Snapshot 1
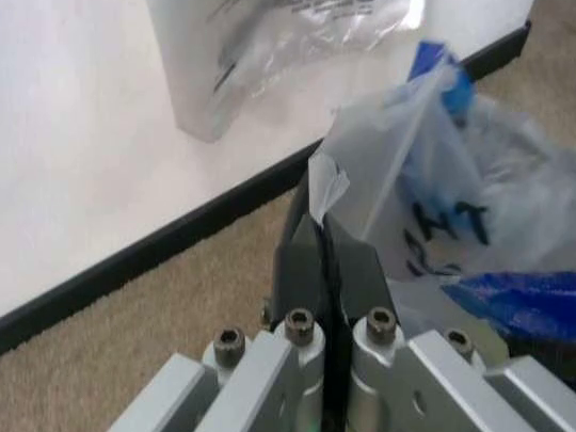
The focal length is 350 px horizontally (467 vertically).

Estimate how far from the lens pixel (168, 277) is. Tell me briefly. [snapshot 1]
About 20 inches from the camera.

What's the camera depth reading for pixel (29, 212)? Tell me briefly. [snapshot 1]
That's 15 inches.

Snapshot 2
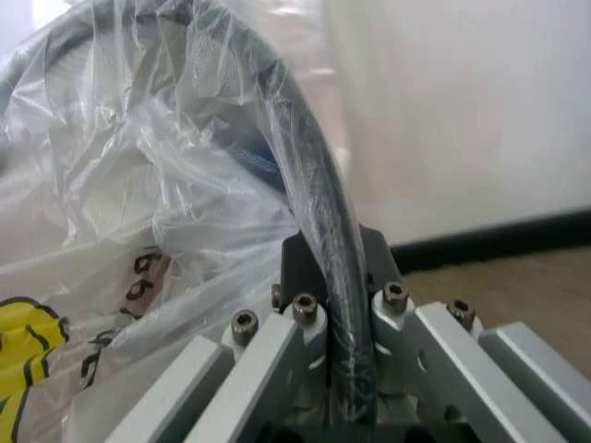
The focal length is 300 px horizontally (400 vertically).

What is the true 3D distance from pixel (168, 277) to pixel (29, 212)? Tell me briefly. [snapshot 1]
The distance is about 7 inches.

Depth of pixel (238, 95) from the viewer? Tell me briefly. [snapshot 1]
Roughly 15 inches from the viewpoint.

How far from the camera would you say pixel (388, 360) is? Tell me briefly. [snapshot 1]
Maybe 3 inches.

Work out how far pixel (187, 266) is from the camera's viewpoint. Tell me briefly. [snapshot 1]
The depth is 21 inches.

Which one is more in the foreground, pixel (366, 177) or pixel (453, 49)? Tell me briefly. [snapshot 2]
Pixel (453, 49) is closer.

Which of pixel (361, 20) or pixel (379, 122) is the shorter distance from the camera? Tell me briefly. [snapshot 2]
Pixel (361, 20) is closest.

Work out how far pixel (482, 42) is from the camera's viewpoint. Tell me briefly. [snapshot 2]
Roughly 13 inches.

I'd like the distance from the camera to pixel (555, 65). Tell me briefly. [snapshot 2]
13 inches.

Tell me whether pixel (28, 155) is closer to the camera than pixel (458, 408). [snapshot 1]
No.

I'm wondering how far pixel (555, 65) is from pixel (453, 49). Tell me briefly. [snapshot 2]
That's roughly 4 inches.

